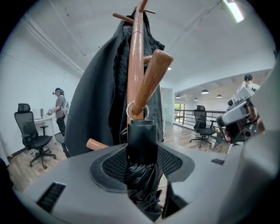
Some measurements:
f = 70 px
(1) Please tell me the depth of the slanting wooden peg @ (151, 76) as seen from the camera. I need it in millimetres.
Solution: Looks like 67 mm.
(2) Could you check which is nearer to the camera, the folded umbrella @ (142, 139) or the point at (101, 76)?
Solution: The folded umbrella @ (142, 139), by the look of it.
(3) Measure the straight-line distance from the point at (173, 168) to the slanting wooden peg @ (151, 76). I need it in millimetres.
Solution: Around 108 mm.
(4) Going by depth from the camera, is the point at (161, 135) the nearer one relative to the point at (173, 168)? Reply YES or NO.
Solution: NO
